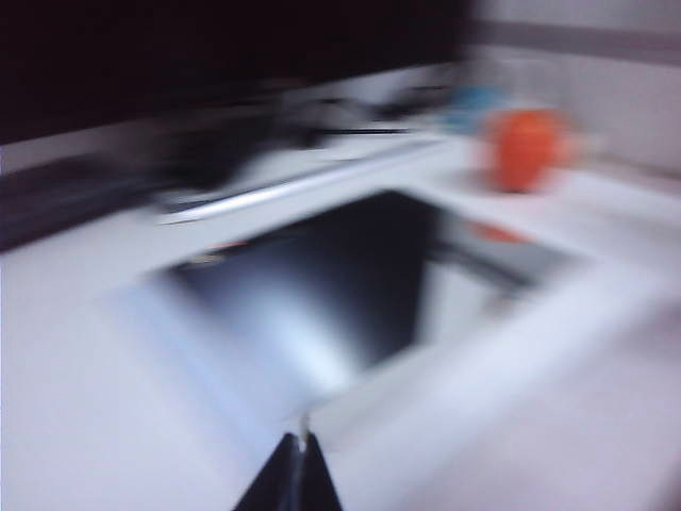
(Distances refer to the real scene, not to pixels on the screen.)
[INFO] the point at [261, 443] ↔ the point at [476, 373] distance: 11.1 cm
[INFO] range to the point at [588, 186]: 45.0 cm
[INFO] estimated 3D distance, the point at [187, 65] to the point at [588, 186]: 37.1 cm
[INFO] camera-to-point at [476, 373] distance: 24.7 cm
